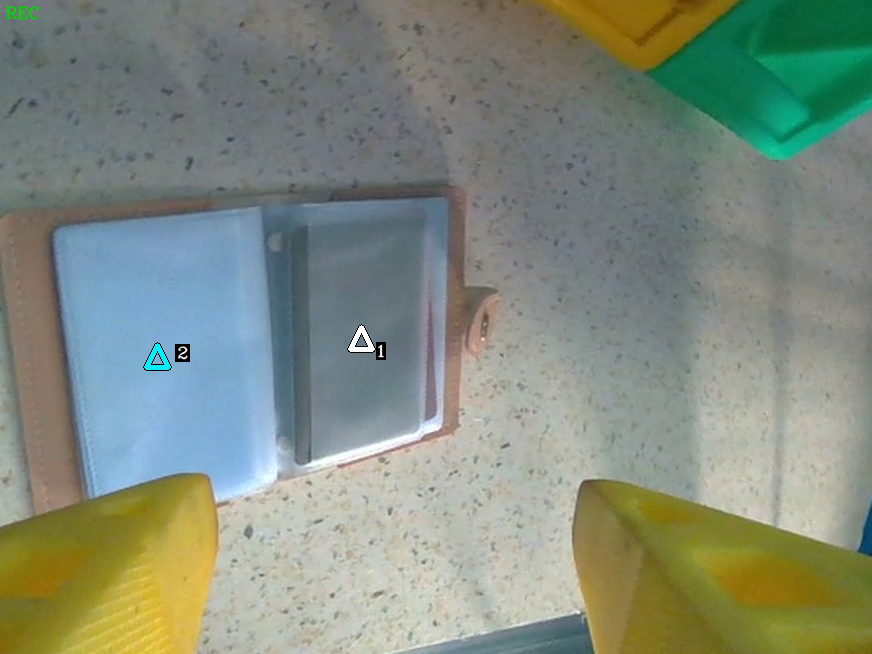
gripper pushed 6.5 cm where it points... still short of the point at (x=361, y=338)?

yes

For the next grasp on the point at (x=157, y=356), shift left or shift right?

left

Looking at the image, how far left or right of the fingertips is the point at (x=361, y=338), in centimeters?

1.2 cm to the left

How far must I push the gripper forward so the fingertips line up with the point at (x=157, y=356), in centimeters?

roughly 9.4 cm

